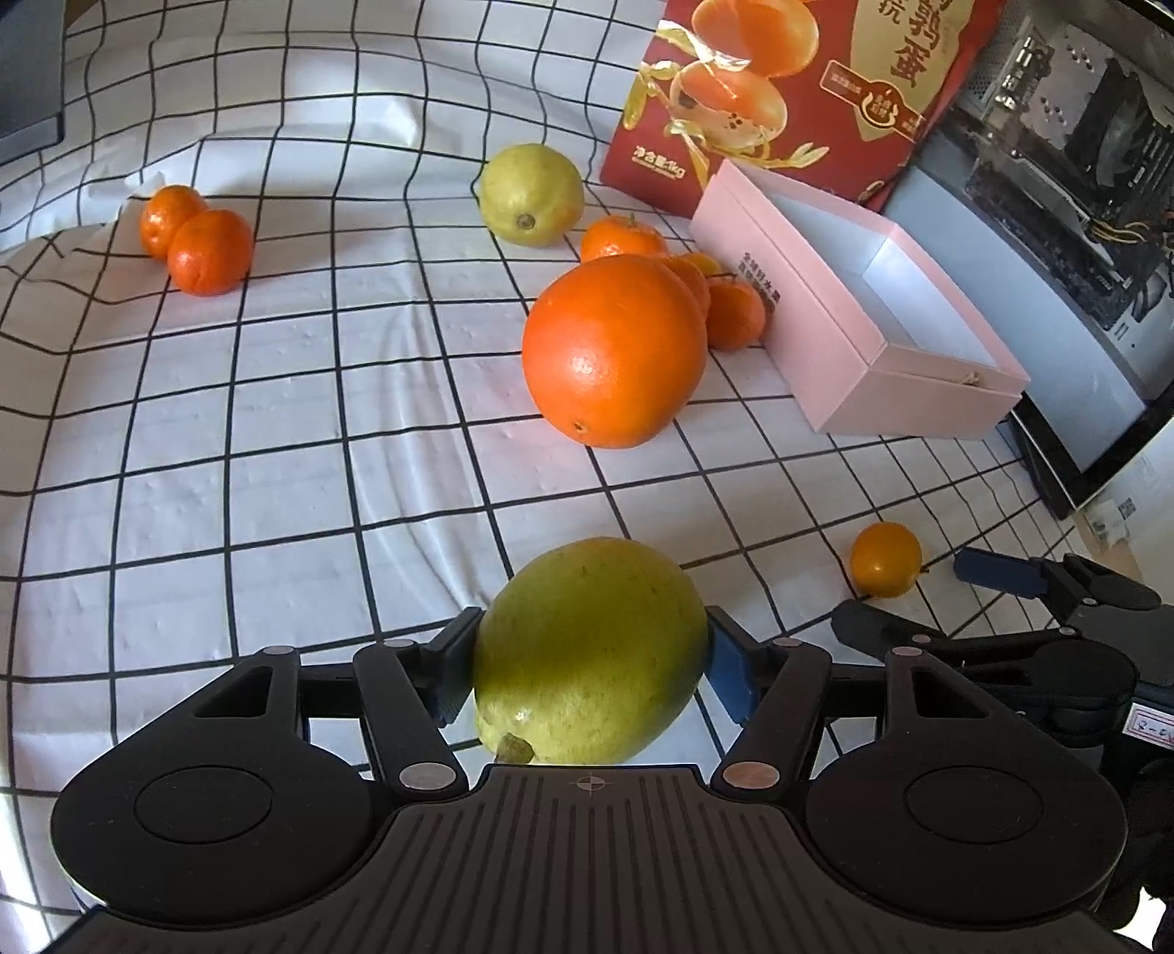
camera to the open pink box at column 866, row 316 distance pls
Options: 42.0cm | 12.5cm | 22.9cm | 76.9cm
22.9cm
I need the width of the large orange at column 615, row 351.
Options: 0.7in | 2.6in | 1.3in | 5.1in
2.6in
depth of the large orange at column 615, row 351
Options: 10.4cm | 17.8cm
17.8cm
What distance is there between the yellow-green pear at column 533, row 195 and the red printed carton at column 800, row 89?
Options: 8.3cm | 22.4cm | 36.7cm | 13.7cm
22.4cm
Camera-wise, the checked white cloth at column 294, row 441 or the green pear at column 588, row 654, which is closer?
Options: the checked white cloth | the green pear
the green pear
